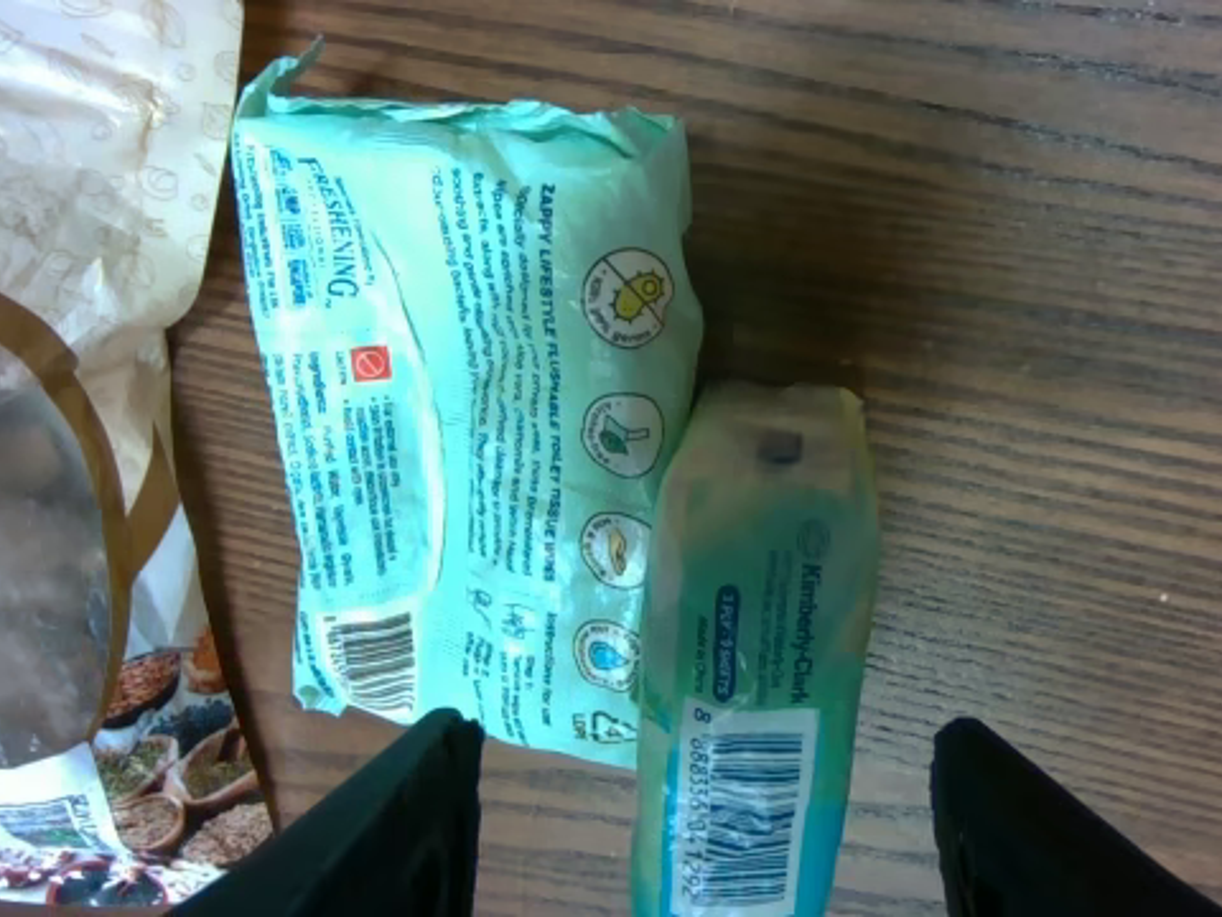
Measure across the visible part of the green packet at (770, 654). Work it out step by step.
True span ≈ 2.6 cm
Opposite edges: (645, 644), (863, 662)
Span in pixels = √((863 - 645)² + (662 - 644)²) = 219 px
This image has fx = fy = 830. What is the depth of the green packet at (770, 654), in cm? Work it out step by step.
Distance from the camera = focal length × true span / span in pixels = 830 × 2.6 / 219 = 9.9 cm
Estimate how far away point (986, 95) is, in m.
0.12
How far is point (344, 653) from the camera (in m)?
0.14
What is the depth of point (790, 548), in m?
0.09
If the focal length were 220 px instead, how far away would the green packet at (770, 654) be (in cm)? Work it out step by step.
Distance from the camera = focal length × true span / span in pixels = 220 × 2.6 / 219 = 2.6 cm
